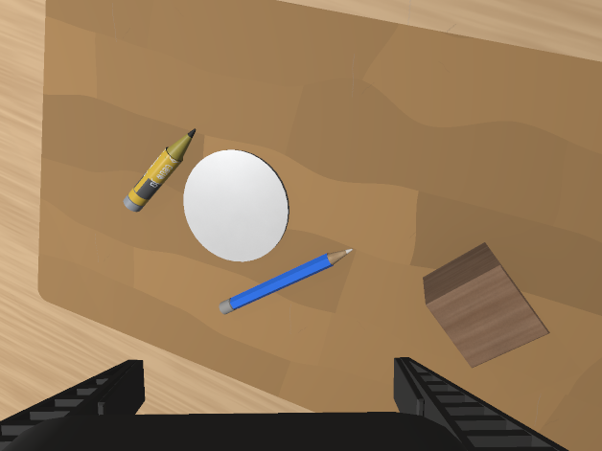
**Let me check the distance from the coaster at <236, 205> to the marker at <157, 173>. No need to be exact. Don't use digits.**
Seven centimetres

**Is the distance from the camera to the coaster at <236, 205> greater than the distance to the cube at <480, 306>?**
Yes

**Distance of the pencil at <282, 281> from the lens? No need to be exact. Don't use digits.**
Twenty-nine centimetres

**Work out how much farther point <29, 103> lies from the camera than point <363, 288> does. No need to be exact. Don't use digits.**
Four centimetres

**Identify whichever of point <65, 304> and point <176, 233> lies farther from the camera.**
Point <65, 304>

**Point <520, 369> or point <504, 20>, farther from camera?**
Point <520, 369>

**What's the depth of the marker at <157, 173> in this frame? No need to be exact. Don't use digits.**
Twenty-nine centimetres

